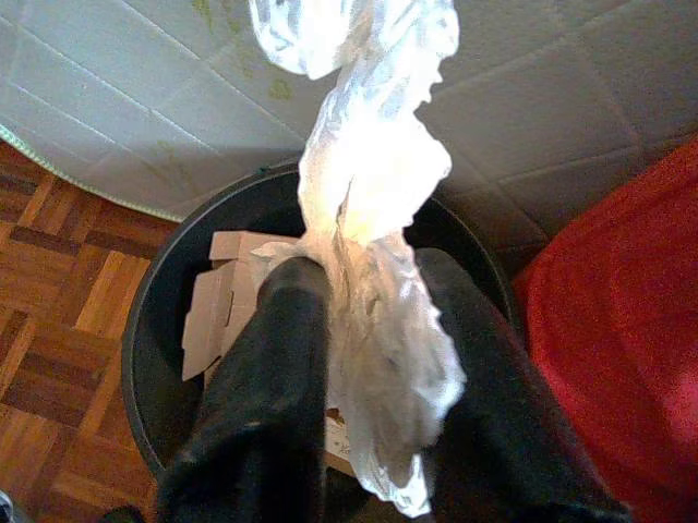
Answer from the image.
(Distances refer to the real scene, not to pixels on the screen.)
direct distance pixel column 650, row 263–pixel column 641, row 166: 12.1 centimeters
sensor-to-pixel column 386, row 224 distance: 9.1 centimeters
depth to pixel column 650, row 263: 20.7 centimeters
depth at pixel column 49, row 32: 33.6 centimeters
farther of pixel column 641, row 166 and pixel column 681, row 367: Pixel column 641, row 166
